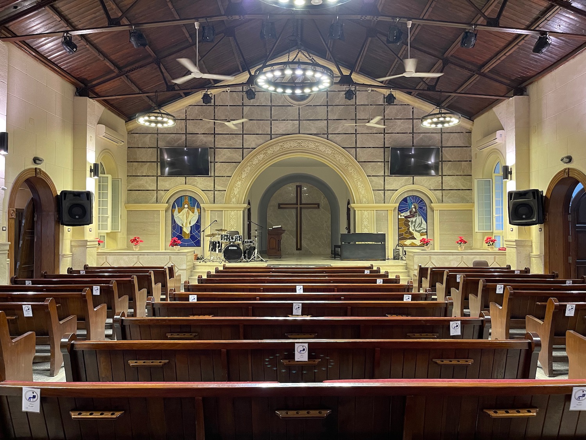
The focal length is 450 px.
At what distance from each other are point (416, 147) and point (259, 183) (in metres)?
6.43

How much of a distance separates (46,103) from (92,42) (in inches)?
63.1

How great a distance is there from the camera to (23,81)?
834 cm

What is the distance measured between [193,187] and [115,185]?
2.24 meters

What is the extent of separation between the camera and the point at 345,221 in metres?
17.0

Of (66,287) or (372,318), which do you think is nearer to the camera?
(372,318)

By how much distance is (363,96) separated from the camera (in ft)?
45.1

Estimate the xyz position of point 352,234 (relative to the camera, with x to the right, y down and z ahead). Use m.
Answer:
(1.64, 0.41, 12.41)

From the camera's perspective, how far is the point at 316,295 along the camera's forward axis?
4148 mm

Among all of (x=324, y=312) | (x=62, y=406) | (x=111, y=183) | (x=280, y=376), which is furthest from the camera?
(x=111, y=183)

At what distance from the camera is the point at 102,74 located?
1041cm

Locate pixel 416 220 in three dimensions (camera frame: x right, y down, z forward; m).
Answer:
(3.80, 0.01, 13.77)

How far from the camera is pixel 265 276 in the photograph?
655cm

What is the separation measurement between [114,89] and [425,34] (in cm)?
756

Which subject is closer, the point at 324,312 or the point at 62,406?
the point at 62,406

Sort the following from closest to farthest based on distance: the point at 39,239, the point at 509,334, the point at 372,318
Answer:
the point at 372,318 → the point at 509,334 → the point at 39,239

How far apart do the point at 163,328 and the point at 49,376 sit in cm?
157

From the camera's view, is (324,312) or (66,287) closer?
(324,312)

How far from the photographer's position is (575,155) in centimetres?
859

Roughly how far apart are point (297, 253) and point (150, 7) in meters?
11.2

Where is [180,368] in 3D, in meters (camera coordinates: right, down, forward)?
(-0.54, 0.71, 2.16)

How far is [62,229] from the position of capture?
990 centimetres

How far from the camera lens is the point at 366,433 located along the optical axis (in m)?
1.58
